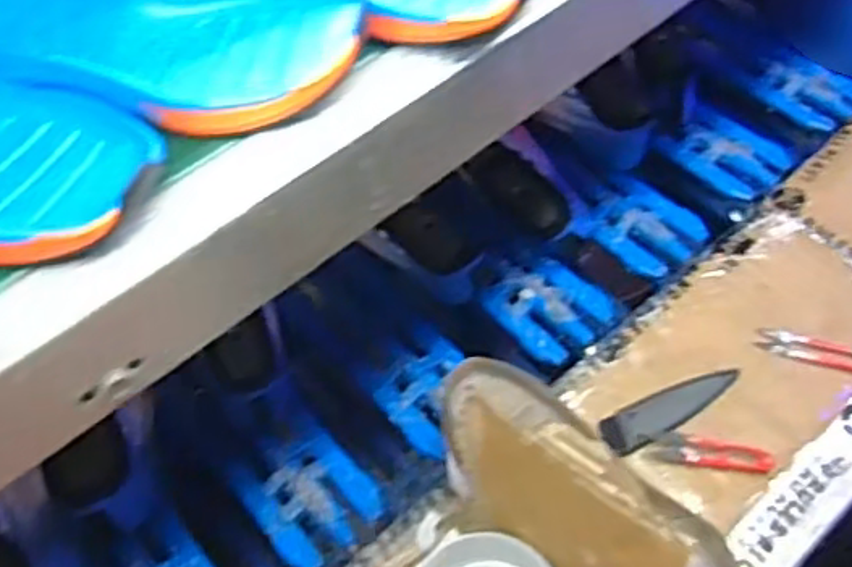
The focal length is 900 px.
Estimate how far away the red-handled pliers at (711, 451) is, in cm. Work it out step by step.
Edge pixels: (645, 447), (777, 468)
Physical size parallel to the image plane ~ 10.9 cm
Size in pixels = sqrt((777 - 645)**2 + (468 - 447)**2) = 134 px
Depth = focal length * physical size / size in pixels = 900 * 10.9 / 134 = 73.2 cm
